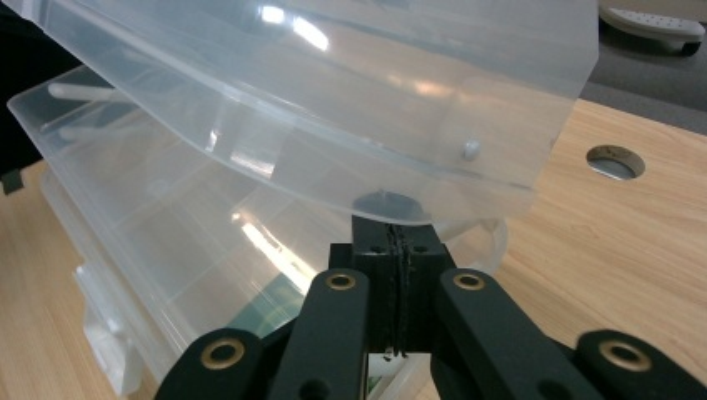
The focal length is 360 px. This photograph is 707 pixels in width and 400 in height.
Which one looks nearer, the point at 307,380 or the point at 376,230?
the point at 307,380

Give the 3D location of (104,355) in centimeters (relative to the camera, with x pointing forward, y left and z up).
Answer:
(23.2, 16.0, -10.0)

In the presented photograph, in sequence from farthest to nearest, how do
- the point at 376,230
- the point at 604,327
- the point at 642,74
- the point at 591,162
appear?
the point at 642,74 > the point at 591,162 > the point at 604,327 > the point at 376,230

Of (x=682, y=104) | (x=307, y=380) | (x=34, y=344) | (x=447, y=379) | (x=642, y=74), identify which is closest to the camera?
(x=307, y=380)

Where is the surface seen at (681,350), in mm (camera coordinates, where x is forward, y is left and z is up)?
(238, -217, -99)

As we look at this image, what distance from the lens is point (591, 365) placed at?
5.4 cm

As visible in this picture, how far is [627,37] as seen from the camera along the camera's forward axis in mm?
1533

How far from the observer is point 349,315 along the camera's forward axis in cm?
6.3

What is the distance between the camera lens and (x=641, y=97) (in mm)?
1285

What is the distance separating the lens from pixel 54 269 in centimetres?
35.2

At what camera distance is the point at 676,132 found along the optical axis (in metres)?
0.37

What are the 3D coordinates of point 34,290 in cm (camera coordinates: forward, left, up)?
(33.6, 29.8, -8.4)

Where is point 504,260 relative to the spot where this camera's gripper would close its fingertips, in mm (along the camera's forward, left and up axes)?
(184, -116, -41)

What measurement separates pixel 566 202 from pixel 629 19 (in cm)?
160.4

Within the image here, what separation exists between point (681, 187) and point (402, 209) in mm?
344

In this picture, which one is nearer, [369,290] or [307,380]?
[307,380]

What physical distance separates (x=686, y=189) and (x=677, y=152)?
50 mm

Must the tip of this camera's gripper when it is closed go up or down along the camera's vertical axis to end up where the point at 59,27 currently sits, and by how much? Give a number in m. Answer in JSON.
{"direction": "up", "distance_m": 0.135}

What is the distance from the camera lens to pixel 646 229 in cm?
29.9

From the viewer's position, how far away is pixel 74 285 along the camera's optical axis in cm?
33.5

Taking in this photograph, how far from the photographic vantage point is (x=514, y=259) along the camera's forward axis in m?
0.30

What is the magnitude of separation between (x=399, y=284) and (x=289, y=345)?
0.116 ft

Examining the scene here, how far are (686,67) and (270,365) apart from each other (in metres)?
1.89

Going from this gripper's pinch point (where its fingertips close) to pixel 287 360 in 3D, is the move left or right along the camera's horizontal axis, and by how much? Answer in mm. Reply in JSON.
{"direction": "left", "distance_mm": 18}

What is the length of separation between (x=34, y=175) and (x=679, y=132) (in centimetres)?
74.4

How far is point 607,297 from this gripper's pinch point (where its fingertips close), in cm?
24.6
